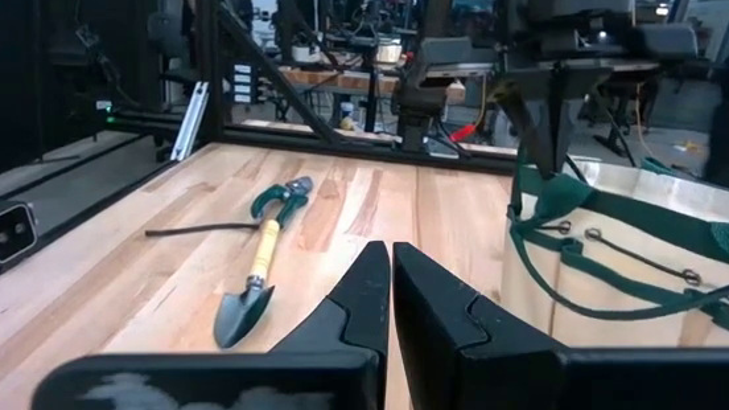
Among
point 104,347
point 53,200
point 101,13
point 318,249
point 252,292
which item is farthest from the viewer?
point 101,13

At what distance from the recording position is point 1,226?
0.366 metres

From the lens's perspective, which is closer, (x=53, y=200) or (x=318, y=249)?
(x=318, y=249)

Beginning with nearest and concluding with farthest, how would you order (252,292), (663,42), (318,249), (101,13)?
(663,42) → (252,292) → (318,249) → (101,13)

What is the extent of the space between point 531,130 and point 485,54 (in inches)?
2.38

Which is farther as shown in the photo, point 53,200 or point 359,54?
point 53,200

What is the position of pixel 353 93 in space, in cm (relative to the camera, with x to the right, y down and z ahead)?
(-4.6, -44.8, 171.2)

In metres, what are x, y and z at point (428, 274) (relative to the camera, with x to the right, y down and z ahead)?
(0.013, 0.014, 0.086)

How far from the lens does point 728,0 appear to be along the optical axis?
3.978 metres

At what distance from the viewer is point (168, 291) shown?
37.8 cm

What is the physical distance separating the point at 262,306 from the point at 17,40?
2.933m

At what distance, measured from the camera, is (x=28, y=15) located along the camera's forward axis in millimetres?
2397

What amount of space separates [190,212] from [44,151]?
9.418ft

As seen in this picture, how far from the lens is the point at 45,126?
104.52 inches

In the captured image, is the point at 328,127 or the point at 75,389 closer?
the point at 75,389

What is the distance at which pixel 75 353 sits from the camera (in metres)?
0.304

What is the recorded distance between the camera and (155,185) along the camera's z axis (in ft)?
1.883

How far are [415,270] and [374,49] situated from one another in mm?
1926

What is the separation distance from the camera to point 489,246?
1.674 ft

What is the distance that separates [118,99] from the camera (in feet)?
2.590

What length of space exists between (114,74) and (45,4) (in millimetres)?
2428

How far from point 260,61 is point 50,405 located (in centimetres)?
73.9

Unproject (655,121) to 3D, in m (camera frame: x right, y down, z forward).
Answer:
(3.107, -0.897, 4.570)
